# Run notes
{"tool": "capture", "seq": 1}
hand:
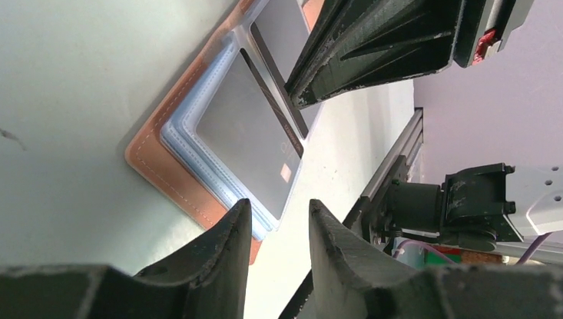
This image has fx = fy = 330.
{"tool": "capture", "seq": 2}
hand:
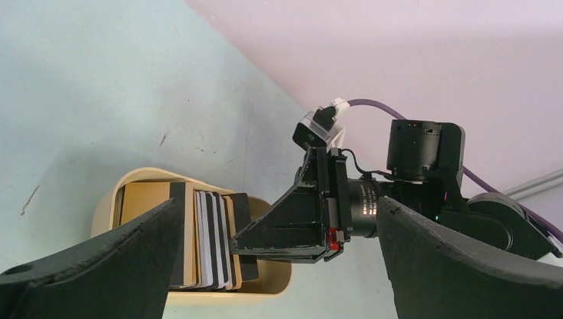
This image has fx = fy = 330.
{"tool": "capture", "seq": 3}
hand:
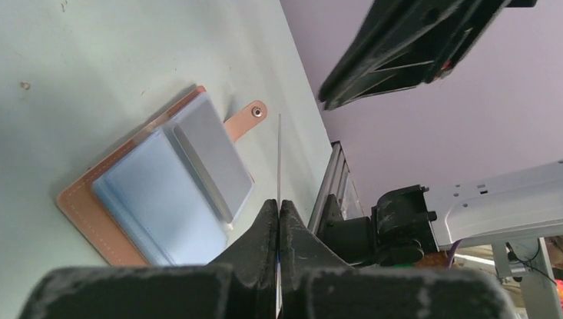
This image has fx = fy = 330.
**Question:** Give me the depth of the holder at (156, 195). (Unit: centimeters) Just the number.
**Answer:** 19.7

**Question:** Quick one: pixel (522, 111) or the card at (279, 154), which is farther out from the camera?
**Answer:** pixel (522, 111)

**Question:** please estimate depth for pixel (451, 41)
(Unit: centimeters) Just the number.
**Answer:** 21.5

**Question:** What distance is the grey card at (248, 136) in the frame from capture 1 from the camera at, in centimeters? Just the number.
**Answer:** 17.2

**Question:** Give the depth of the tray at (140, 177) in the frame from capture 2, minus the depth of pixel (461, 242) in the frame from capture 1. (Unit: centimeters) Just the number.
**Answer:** -10.8

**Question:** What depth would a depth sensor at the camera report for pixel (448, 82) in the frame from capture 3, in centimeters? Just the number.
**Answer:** 64.8

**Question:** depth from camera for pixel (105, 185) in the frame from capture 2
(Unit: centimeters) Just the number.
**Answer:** 27.9

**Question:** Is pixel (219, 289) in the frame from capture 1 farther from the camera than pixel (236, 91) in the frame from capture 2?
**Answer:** no

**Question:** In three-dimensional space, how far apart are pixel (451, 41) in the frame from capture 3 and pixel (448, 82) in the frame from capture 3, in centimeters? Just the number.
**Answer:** 49.1

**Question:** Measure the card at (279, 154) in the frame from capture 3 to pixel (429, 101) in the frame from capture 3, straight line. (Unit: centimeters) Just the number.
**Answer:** 42.6

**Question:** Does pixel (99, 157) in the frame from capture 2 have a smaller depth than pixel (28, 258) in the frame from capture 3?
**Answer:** no

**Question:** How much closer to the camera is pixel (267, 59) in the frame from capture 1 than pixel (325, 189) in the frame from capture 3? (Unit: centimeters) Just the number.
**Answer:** 36.6

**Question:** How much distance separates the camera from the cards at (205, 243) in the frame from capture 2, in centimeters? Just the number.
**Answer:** 27.6

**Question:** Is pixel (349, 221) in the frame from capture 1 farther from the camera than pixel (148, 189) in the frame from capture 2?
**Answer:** yes

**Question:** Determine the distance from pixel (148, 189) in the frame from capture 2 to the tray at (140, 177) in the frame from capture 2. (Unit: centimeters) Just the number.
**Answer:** 1.1

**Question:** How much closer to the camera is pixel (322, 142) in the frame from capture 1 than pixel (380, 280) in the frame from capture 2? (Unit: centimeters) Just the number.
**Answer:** 28.2

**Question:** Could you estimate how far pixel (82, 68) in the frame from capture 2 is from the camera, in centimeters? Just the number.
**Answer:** 31.4

